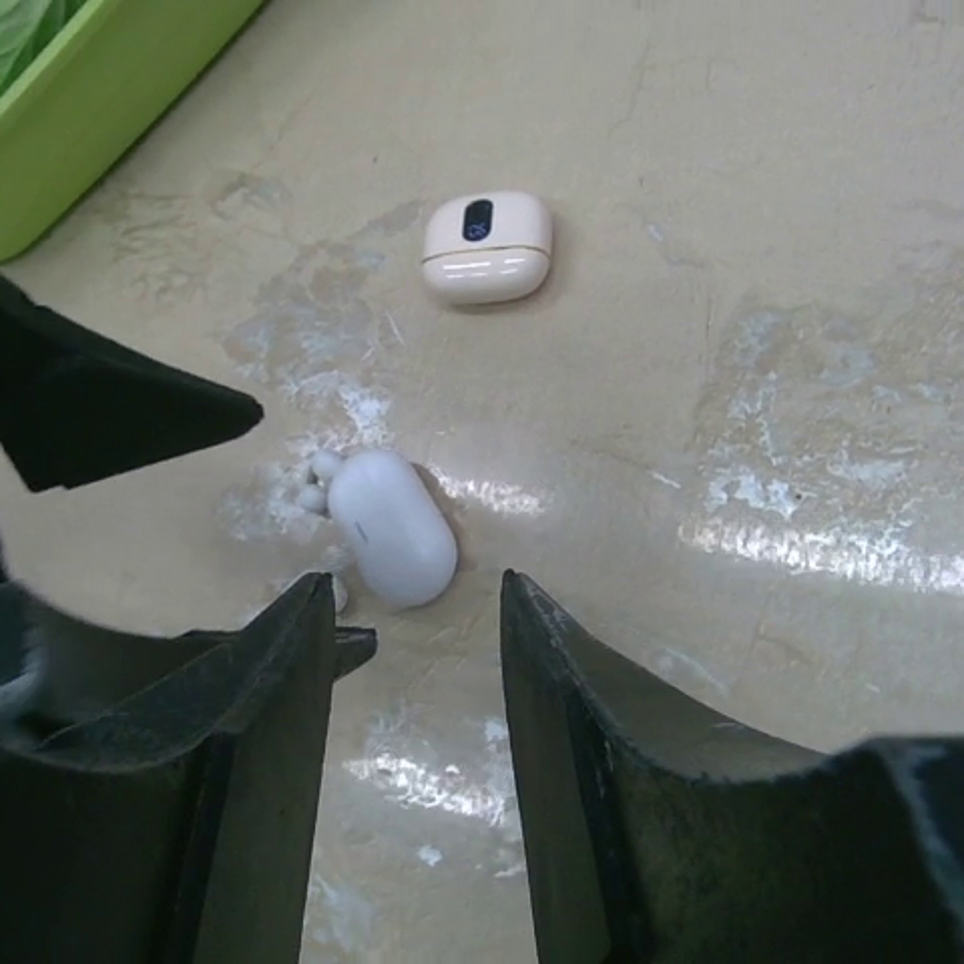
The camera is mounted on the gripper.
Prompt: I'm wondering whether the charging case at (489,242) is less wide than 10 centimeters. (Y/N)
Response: Y

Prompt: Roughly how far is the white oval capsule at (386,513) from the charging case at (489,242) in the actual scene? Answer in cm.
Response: Approx. 11.3 centimeters

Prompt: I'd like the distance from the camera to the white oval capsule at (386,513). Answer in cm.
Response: Approx. 30.6 centimeters

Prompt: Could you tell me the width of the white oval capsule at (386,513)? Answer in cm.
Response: Approx. 3.7 centimeters

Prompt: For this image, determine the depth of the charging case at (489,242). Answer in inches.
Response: Approx. 12.2 inches

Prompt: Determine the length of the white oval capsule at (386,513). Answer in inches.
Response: Approx. 2.6 inches

